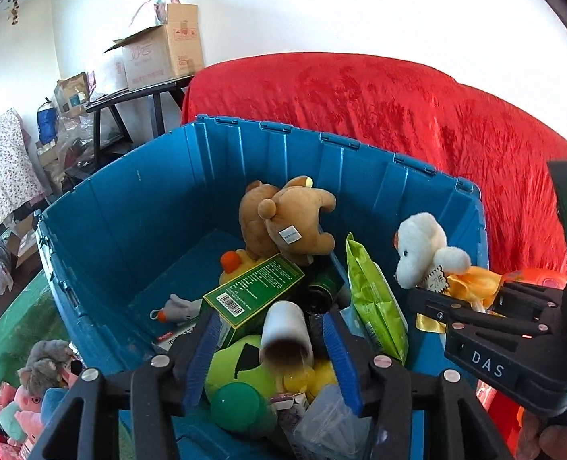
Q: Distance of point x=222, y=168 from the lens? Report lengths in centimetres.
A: Approximately 51.3 cm.
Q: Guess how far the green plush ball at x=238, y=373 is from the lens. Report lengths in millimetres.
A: Roughly 192 mm from the viewpoint.
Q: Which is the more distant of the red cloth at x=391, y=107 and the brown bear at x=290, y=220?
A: The red cloth lies farther out.
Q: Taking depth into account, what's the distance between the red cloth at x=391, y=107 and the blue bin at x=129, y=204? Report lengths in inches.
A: That's roughly 20.9 in.
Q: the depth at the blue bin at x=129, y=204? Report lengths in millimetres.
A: The depth is 412 mm.
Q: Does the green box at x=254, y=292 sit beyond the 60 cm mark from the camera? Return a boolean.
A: false
